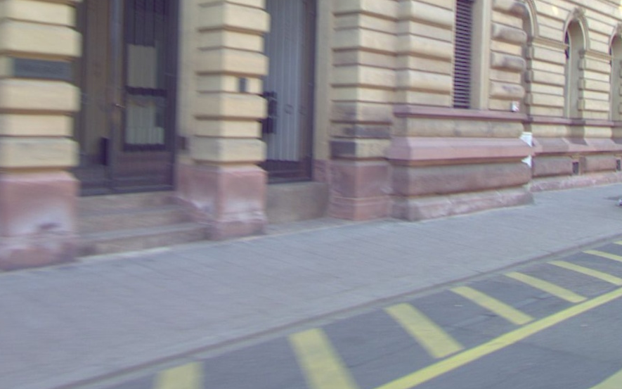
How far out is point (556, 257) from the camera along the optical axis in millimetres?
9453

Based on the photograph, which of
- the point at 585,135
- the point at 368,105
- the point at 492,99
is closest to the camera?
the point at 368,105

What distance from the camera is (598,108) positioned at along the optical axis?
20.2 metres

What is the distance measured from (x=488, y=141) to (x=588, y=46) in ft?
27.2

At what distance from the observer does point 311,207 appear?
34.6 feet

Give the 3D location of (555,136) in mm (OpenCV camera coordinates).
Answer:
(5933, -1400, 17698)

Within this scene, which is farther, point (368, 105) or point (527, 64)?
point (527, 64)

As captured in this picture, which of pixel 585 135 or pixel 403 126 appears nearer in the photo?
pixel 403 126

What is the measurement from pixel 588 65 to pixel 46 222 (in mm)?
16820

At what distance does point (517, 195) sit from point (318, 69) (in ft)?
16.8

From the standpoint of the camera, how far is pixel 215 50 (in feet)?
27.8

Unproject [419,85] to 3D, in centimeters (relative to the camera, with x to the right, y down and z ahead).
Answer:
(174, -170, 1138)

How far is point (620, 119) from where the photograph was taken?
2229 centimetres

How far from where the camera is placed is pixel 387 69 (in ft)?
36.2

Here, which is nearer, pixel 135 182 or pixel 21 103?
pixel 21 103

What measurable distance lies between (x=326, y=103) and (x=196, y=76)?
2.75 metres

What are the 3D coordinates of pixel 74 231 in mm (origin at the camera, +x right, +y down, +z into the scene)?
(-2401, 359, 6938)

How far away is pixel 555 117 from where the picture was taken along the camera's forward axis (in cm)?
1764

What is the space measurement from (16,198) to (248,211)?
124 inches

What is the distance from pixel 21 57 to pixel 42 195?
1.30m

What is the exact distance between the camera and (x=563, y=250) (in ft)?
32.8

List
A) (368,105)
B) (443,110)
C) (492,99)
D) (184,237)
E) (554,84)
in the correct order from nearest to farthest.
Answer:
(184,237)
(368,105)
(443,110)
(492,99)
(554,84)

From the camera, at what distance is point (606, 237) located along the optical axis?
37.1ft
